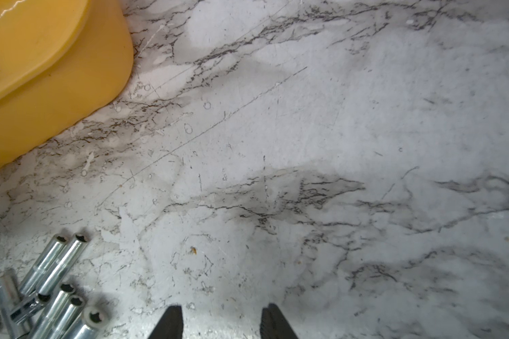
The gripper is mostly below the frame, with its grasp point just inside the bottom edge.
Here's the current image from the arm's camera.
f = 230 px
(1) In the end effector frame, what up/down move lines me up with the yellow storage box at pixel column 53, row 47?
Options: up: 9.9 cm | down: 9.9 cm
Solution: up: 9.9 cm
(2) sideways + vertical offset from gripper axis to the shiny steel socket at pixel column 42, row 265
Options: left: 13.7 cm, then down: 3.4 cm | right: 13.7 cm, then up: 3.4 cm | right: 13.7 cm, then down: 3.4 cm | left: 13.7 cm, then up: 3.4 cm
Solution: left: 13.7 cm, then down: 3.4 cm
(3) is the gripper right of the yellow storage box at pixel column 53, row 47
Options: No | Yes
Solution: Yes
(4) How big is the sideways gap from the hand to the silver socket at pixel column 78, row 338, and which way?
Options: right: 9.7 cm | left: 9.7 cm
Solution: left: 9.7 cm
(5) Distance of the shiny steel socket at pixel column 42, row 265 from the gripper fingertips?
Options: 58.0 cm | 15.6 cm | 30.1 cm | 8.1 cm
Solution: 15.6 cm
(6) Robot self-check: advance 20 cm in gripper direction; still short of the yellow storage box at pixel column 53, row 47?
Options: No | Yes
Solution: No
